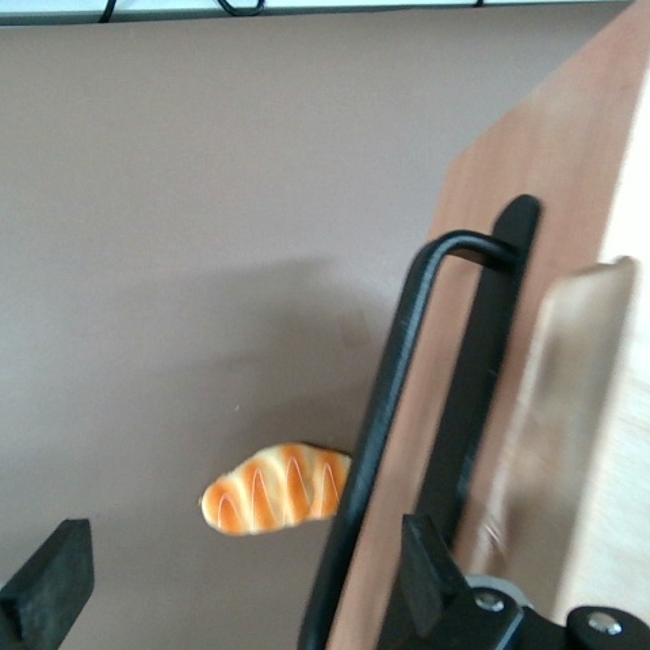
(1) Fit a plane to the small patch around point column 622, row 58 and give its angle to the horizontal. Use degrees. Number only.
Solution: 90
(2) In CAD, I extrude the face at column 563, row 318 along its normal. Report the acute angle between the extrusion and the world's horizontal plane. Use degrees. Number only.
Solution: 38
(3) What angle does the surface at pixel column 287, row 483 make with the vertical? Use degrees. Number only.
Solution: 83
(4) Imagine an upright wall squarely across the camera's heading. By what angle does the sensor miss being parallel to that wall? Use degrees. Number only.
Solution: 76
